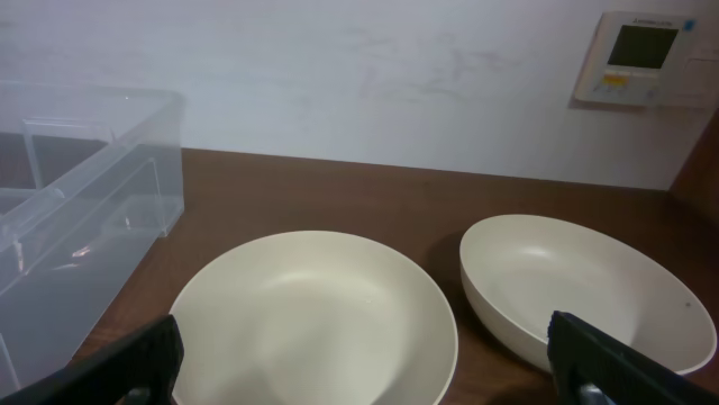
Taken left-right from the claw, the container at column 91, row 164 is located 0.180 m to the left.
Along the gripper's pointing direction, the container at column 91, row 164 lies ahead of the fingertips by 0.159 m.
